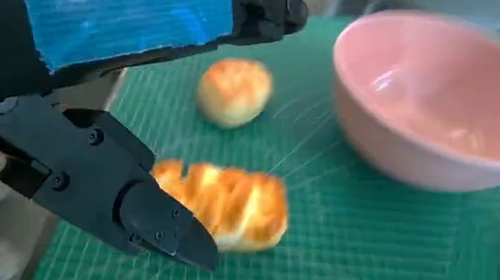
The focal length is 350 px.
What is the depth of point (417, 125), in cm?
36.0
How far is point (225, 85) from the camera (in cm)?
32.6
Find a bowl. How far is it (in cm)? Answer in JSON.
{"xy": [426, 83], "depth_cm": 36.9}
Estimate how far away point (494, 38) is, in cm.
33.5
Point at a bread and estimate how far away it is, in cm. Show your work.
Position in the image: (235, 86)
Endpoints: (197, 93), (270, 93)
Span in pixels = 270 - 197 = 73 px
True span: about 7.3 cm
Depth = focal length * true span / span in pixels = 350 * 7.3 / 73 = 35.0 cm
